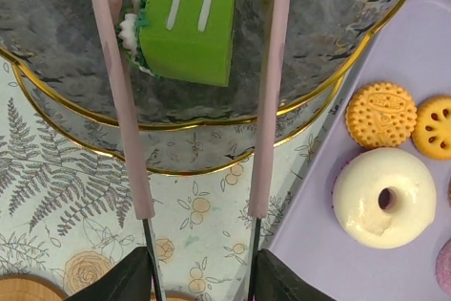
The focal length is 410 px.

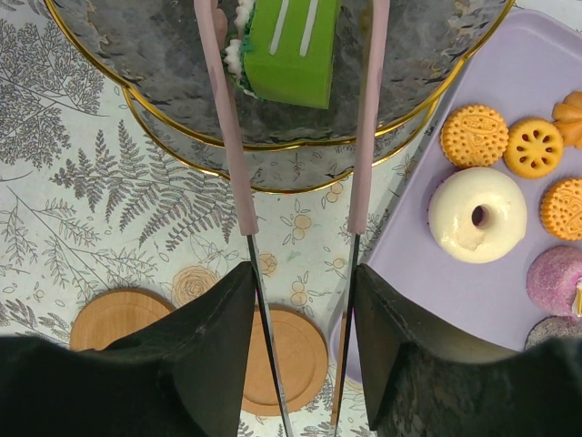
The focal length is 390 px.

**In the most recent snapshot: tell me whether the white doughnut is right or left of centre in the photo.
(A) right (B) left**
A

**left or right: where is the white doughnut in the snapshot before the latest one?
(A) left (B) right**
B

